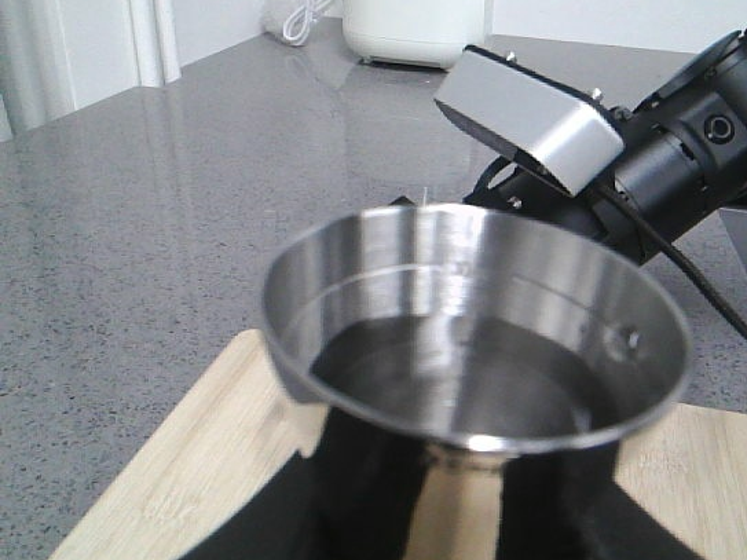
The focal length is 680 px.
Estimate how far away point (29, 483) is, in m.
0.275
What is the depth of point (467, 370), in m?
0.099
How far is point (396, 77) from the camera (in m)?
0.923
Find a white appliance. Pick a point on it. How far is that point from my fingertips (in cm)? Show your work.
Where the fingertips would meet: pixel (438, 451), depth ≈ 11.6 cm
White appliance: pixel (414, 7), depth ≈ 91.0 cm
Forward = object depth − fingertip depth = 91.0 − 11.6 = 79.4 cm
Right of the fingertips ≈ -3.5 cm
Down from the fingertips ≈ -36.9 cm
Distance = √(forward² + right² + down²) = √(79.4² + (-3.5)² + (-36.9)²) = 87.6 cm
